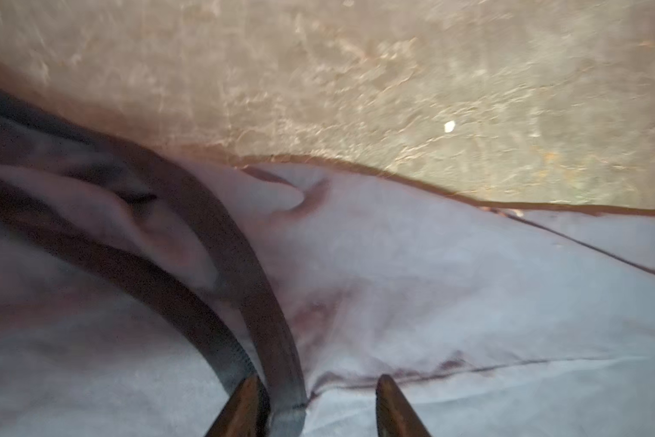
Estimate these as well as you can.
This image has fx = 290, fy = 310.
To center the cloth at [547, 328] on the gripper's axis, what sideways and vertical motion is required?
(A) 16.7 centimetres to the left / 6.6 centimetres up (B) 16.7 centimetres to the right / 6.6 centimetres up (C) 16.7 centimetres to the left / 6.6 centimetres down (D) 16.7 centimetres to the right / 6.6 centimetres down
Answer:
D
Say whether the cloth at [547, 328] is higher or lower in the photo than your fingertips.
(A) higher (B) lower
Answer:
A
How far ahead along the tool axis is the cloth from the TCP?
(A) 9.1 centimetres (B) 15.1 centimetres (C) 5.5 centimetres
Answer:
A
